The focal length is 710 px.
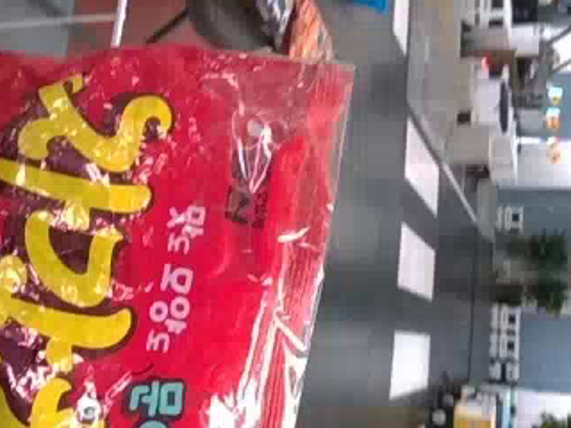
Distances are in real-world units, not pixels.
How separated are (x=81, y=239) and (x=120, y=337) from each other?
2.9 cm

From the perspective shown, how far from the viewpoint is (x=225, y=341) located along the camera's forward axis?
0.201 metres

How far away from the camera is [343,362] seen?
14.564 feet

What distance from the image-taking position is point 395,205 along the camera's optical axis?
5430 millimetres

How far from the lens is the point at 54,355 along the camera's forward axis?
185 millimetres

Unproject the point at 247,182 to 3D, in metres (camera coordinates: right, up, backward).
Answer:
(-0.012, 0.010, -0.216)

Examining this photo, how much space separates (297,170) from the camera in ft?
0.739

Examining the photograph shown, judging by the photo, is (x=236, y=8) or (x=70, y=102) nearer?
(x=70, y=102)

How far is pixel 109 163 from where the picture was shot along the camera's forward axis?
7.96 inches

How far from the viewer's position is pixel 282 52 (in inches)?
47.24

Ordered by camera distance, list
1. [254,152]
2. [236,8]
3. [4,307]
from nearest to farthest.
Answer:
[4,307] < [254,152] < [236,8]

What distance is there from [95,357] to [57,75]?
0.088 m

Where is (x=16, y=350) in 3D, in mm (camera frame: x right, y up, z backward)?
(-70, -35, -182)

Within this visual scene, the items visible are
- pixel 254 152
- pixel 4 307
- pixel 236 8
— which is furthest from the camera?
pixel 236 8

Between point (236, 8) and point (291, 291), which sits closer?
point (291, 291)

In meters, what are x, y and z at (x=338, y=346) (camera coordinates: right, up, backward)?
(0.313, -0.800, -4.320)

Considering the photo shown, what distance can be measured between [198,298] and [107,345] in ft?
0.092

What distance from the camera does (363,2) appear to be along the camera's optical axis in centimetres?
166.0

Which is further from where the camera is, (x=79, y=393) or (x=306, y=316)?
(x=306, y=316)

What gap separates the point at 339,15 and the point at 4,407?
153.2 centimetres

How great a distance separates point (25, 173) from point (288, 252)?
0.080 meters

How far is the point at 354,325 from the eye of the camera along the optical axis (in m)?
4.620

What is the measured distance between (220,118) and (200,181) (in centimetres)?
2.2
